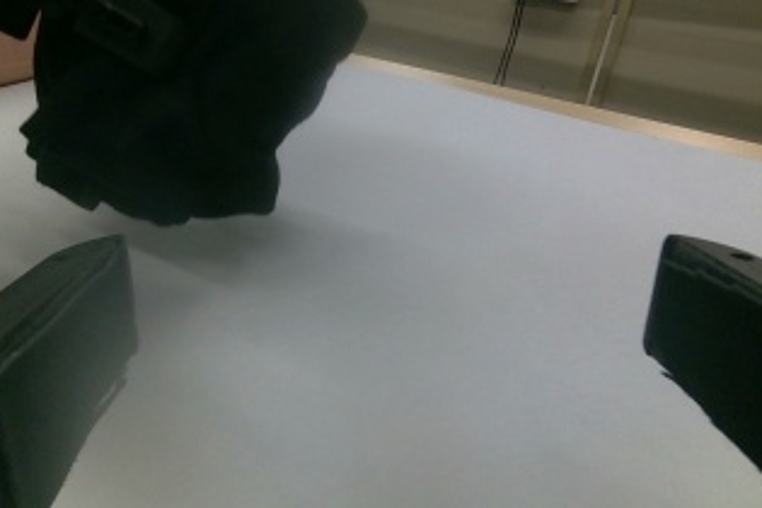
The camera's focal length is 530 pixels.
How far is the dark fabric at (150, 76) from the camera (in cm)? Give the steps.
Real size ≈ 11.4 cm
Edges: (37, 76), (330, 76)
Apparent size = 330 - 37 = 293 px
Distance from the camera = focal length × real size / apparent size = 530 × 11.4 / 293 = 20.6 cm
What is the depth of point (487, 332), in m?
0.21
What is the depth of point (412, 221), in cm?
28.5
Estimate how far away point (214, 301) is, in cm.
22.2
